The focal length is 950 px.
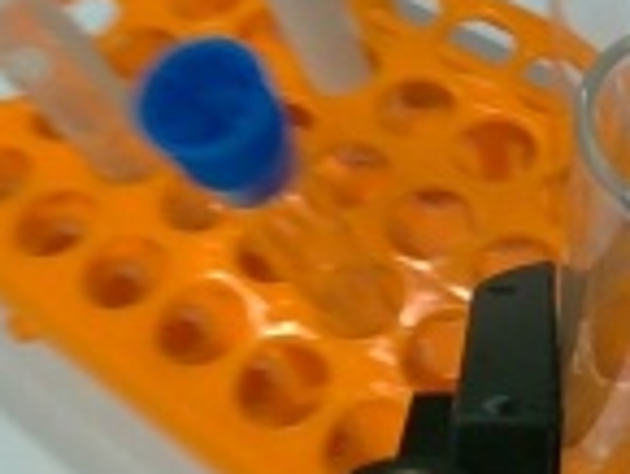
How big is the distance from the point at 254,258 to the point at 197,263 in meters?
0.011

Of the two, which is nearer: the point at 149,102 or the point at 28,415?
the point at 149,102

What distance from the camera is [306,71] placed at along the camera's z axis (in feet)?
0.715

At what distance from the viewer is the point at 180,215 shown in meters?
0.211

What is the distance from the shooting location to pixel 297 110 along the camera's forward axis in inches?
8.72

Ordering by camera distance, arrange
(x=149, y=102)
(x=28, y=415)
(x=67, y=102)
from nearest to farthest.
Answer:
(x=149, y=102) < (x=67, y=102) < (x=28, y=415)

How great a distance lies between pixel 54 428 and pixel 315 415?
0.093m

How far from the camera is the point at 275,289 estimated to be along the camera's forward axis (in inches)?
7.60

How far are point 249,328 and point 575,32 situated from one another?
0.083 m

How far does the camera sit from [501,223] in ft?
0.619

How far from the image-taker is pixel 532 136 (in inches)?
7.92

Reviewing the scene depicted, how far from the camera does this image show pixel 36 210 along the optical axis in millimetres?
220

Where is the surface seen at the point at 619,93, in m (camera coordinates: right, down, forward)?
(0.023, -0.011, 0.068)

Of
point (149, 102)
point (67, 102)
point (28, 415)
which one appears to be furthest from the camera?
point (28, 415)

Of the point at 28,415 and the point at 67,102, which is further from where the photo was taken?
the point at 28,415

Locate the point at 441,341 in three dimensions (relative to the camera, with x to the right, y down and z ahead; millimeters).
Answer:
(24, 20, 180)

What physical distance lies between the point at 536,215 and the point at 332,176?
0.151 feet

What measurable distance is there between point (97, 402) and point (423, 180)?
10.2 centimetres

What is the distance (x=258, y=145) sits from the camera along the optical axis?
11.6cm

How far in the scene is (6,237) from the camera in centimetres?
21.6

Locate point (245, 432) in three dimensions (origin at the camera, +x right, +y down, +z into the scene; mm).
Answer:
(-12, 36, 177)
